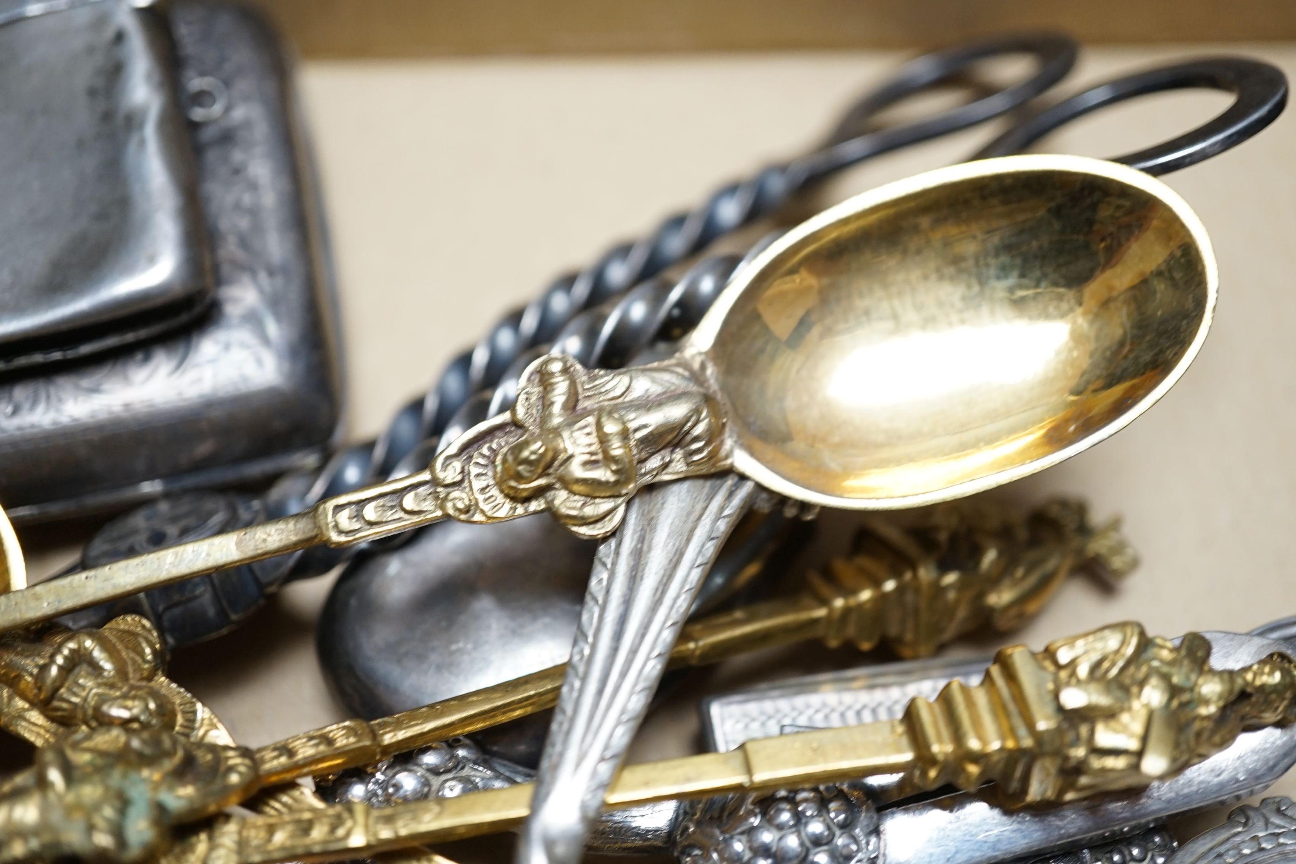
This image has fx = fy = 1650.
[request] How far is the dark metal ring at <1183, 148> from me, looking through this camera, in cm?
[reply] The depth is 18.5 centimeters.
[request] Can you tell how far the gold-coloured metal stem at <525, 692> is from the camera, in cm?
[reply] The camera is 17.4 centimeters from the gold-coloured metal stem at <525, 692>.
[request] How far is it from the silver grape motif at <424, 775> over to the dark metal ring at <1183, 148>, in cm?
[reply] It's about 10.8 centimeters.
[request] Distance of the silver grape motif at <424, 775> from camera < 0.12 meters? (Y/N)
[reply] N.
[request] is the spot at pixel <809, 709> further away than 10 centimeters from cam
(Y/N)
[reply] Y.
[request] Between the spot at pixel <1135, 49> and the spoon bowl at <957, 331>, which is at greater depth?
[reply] The spot at pixel <1135, 49> is the more distant one.
